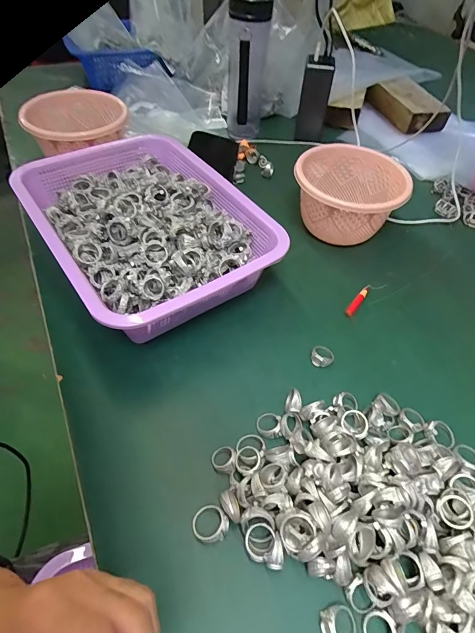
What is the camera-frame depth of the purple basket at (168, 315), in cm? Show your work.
Edge pixels: (102, 144), (208, 311)
Actual size across the view: about 24.2 cm
Size in the image = sqrt((208 - 102)^2 + (311 - 144)^2) = 198 px
Focal length: about 370 px
Distance = focal length * actual size / size in the image = 370 * 24.2 / 198 = 45.2 cm
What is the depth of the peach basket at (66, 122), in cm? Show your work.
Edge pixels: (24, 130), (126, 106)
Actual size across the view: about 15.4 cm
Size in the image = sqrt((126 - 24)^2 + (130 - 106)^2) = 105 px
Distance = focal length * actual size / size in the image = 370 * 15.4 / 105 = 54.3 cm
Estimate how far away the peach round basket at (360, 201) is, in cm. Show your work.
Edge pixels: (295, 181), (412, 181)
Actual size across the view: about 16.3 cm
Size in the image = 412 - 295 = 117 px
Distance = focal length * actual size / size in the image = 370 * 16.3 / 117 = 51.5 cm
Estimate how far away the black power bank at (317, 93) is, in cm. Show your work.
Edge pixels: (322, 55), (308, 141)
Actual size across the view: about 15.5 cm
Size in the image = sqrt((322 - 308)^2 + (141 - 55)^2) = 87 px
Distance = focal length * actual size / size in the image = 370 * 15.5 / 87 = 65.9 cm
